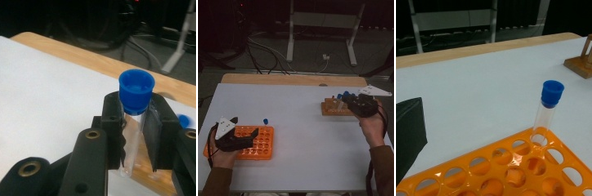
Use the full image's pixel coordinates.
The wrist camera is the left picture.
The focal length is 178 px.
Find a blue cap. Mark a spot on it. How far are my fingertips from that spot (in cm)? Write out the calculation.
Where the fingertips would meet: pixel (128, 108), depth ≈ 11.2 cm
Blue cap: pixel (136, 91), depth ≈ 7.5 cm
Ahead = object depth − fingertip depth = 7.5 − 11.2 = -3.7 cm
Right of the fingertips ≈ 0.0 cm
Down from the fingertips ≈ -0.9 cm
Straight-line distance = √(ahead² + right² + down²) = √((-3.7)² + 0.0² + (-0.9)²) = 3.8 cm
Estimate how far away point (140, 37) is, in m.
1.978
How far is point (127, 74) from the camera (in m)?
0.071
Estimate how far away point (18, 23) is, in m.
1.296
